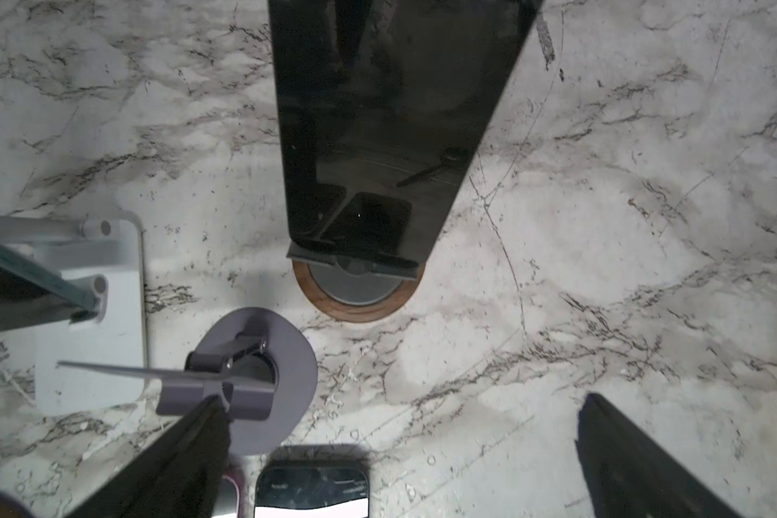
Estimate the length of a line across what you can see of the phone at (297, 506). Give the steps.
Real span ≈ 7.2 cm
Endpoints: (254, 506), (368, 506)
Span in the image = 368 - 254 = 114 px
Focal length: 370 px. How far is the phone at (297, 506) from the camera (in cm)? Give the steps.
Distance from the camera = focal length · real span / span in the image = 370 · 7.2 / 114 = 23.4 cm
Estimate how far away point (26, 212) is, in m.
0.257
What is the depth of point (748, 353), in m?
0.268
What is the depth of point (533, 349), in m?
0.260
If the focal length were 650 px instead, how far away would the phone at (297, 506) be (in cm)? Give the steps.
Distance from the camera = focal length · real span / span in the image = 650 · 7.2 / 114 = 41.1 cm
